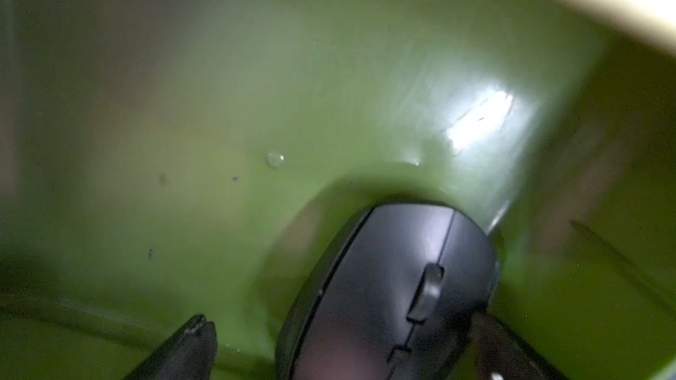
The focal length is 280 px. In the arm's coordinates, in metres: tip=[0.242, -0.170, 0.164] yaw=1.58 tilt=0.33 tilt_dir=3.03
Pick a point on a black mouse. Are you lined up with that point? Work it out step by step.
Black mouse: at (390, 307)
Going straight down, the gripper lands at: (340, 331)
Error right in the image ≈ 0.016 m
Error up in the image ≈ 0.009 m
Image right, in the arm's axes = (cos(yaw), sin(yaw)) = (cos(1.58), sin(1.58)) = (-0.009, 1.000)
Image up, in the arm's axes = (-sin(yaw), cos(yaw)) = (-1.000, -0.009)
Move = error right × image right + error up × image up = 0.016 × (-0.009, 1.000) + 0.009 × (-1.000, -0.009) = (-0.009, 0.016) m
Goal = tip + move = (0.242, -0.170) + (-0.009, 0.016) = (0.233, -0.154) m
Length of the move = √((-0.009)² + 0.016²) = 0.018 m
Lined up (within 0.02 m)? 0.018 < 0.02, so yes
